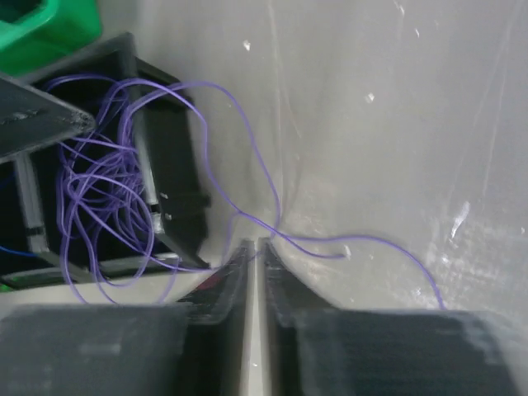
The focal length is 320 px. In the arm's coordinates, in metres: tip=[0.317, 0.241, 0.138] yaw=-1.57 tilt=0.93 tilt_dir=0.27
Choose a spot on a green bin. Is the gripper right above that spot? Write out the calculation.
Green bin: pixel (41, 30)
Spot straight below the gripper: (306, 227)
Gap right in the picture ≈ -0.219 m
Gap up in the picture ≈ 0.165 m
Picture right, in the arm's axes = (cos(yaw), sin(yaw)) = (cos(-1.57), sin(-1.57)) = (0.001, -1.000)
Picture up, in the arm's axes = (-sin(yaw), cos(yaw)) = (1.000, 0.001)
Move = gap right · picture right + gap up · picture up = -0.219 · (0.001, -1.000) + 0.165 · (1.000, 0.001) = (0.165, 0.219) m
Goal = tip + move = (0.317, 0.241) + (0.165, 0.219) = (0.482, 0.460) m
Length of the move = √(0.165² + 0.219²) = 0.274 m
Lined up (within 0.02 m)? 0.274 ≥ 0.02, so no
